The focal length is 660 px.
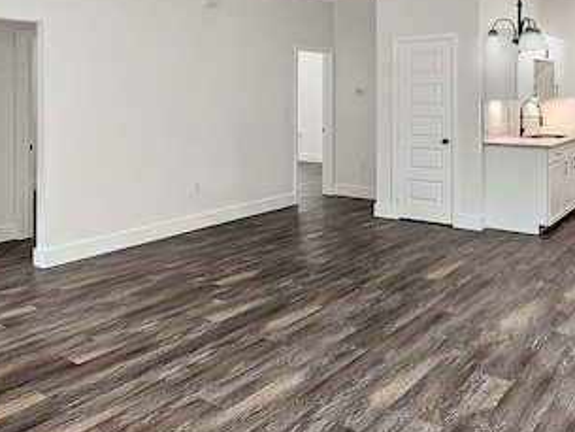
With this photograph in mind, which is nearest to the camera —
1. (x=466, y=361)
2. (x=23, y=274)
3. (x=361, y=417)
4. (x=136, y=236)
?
(x=361, y=417)

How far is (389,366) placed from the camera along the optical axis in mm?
3649

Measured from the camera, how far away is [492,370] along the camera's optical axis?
3631 mm

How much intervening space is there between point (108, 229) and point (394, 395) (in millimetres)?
3756

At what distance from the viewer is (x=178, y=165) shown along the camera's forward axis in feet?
22.8

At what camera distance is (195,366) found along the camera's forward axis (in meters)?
3.59

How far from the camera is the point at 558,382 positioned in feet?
11.5

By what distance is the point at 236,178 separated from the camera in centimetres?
781

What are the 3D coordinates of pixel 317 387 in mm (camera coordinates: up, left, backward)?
(-867, -143, -3376)

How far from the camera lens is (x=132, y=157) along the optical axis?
6.40 meters

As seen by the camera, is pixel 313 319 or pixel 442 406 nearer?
pixel 442 406

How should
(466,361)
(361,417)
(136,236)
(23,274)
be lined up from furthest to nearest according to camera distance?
(136,236), (23,274), (466,361), (361,417)

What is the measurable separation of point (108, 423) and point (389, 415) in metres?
1.29

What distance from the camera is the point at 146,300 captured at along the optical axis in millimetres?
4761

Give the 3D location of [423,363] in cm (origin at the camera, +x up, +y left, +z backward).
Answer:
(-80, -73, -372)

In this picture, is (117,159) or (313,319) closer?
(313,319)

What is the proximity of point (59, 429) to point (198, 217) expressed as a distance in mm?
4501

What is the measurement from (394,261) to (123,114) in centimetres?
289

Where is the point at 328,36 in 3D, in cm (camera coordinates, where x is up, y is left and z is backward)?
(247, -54, -920)

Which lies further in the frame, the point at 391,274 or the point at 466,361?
the point at 391,274

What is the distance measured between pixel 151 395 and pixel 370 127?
21.7 feet

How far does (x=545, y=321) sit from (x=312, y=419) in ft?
6.88

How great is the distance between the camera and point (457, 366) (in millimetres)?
3670
